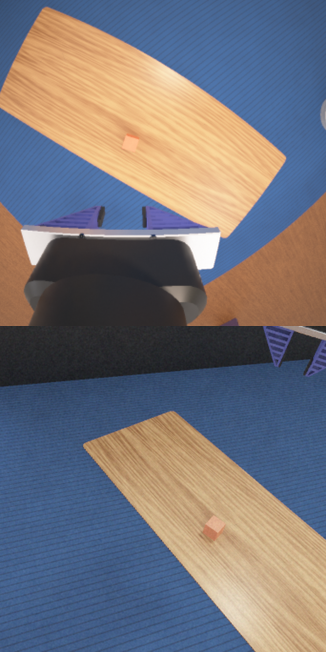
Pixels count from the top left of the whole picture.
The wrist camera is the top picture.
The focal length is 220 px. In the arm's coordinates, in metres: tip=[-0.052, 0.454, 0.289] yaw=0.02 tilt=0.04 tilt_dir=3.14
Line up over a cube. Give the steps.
Cube: pixel (131, 142)
Spot straight below the gripper: (139, 135)
Gap right in the image ≈ -0.016 m
Gap up in the image ≈ -0.008 m
Image right, in the arm's axes = (cos(yaw), sin(yaw)) = (cos(0.02), sin(0.02)) = (1.000, 0.020)
Image up, in the arm's axes = (-sin(yaw), cos(yaw)) = (-0.020, 1.000)
Move = gap right * image right + gap up * image up = -0.016 * (1.000, 0.020) + (-0.008) * (-0.020, 1.000) = (-0.016, -0.008) m
Goal = tip + move = (-0.052, 0.454) + (-0.016, -0.008) = (-0.068, 0.446) m
Distance to move = sqrt((-0.016)^2 + (-0.008)^2) = 0.018 m
Lined up already (within 0.02 m)? 0.018 < 0.02, so yes
